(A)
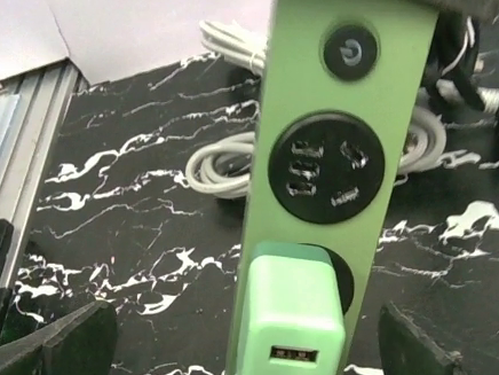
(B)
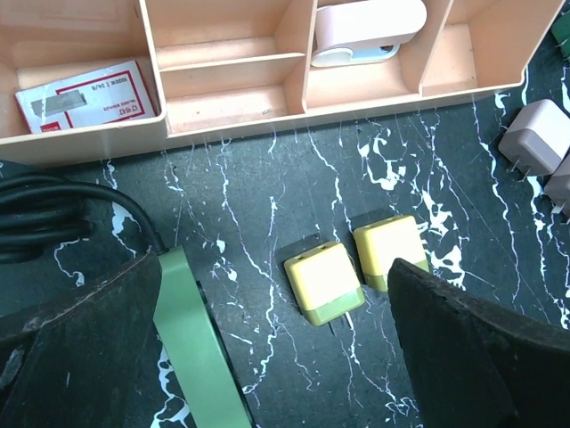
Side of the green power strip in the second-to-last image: right.
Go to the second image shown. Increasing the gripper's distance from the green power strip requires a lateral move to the right.
